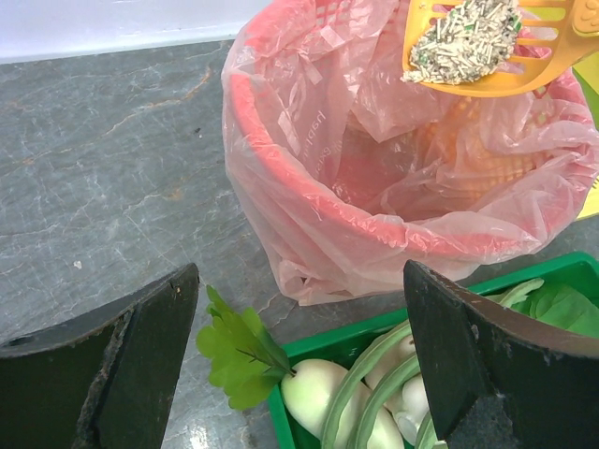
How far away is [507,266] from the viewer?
17.17 inches

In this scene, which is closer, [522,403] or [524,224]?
[522,403]

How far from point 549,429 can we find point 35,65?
65.7 cm

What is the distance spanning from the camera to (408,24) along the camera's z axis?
0.877 ft

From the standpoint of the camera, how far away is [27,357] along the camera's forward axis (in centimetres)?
6.1

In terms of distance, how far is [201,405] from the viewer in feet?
1.107

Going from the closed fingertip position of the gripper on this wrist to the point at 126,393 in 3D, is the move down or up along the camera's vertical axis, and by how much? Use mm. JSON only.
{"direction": "down", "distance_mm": 23}

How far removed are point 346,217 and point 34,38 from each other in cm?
57.3

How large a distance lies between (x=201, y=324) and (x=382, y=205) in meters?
0.224

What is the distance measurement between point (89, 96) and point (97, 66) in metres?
0.058

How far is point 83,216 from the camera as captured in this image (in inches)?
16.05

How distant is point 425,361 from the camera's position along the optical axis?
0.122 meters

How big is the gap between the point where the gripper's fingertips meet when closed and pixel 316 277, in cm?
13.0

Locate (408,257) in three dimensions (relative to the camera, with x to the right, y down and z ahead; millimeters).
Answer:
(55, 17, 196)

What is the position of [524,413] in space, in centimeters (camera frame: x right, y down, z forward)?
(4.0, 3.4, 6.6)

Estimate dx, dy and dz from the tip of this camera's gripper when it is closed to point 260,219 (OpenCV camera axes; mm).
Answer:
(-29, -24, 107)

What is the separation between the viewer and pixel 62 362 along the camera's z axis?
6.8cm

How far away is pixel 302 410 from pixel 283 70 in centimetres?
26.7

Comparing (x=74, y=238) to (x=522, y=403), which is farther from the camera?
(x=74, y=238)

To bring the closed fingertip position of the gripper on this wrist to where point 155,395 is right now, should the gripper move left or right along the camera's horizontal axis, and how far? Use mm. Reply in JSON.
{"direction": "left", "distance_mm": 42}

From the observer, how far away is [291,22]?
0.280m

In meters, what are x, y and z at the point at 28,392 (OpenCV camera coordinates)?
(-0.046, 0.028, 0.060)

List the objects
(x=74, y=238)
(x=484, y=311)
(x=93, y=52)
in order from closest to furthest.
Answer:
(x=484, y=311) < (x=74, y=238) < (x=93, y=52)

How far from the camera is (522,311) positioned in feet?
1.111

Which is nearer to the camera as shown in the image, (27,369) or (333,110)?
(27,369)

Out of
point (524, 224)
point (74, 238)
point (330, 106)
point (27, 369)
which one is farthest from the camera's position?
point (74, 238)

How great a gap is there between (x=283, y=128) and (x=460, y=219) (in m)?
0.151
